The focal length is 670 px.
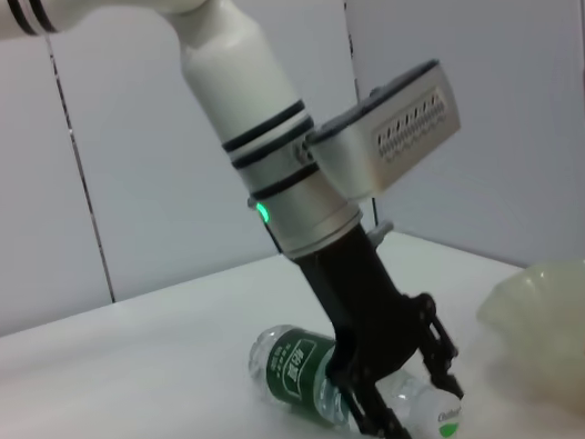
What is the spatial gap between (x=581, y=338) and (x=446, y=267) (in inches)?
9.89

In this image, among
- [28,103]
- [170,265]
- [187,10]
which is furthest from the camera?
[170,265]

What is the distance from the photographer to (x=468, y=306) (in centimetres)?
68.7

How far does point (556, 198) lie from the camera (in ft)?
2.271

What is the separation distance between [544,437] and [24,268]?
64.7cm

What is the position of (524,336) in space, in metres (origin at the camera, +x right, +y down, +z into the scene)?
(0.184, 0.093, 0.539)

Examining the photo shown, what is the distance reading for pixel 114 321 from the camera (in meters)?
0.819

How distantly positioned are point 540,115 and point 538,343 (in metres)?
0.248

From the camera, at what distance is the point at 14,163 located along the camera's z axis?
0.826 metres

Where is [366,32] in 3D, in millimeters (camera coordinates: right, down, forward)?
(100, -252, 912)

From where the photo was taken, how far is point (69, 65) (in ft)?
2.714

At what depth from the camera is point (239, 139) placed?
39.5cm

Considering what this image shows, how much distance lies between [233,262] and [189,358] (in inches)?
11.58

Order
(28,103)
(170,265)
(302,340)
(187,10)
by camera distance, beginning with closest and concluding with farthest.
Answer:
(187,10) → (302,340) → (28,103) → (170,265)

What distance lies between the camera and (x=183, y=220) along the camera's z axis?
3.023ft

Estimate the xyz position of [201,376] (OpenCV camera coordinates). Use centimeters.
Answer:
(-8.5, 14.7, 63.1)

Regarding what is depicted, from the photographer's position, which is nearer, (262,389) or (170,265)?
(262,389)

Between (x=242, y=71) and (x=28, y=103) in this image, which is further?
(x=28, y=103)

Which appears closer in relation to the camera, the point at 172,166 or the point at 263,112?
the point at 263,112

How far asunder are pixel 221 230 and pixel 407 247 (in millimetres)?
259

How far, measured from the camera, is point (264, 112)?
1.280ft

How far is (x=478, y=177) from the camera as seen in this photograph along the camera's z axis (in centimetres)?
78.9

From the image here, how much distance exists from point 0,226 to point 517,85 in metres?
0.623
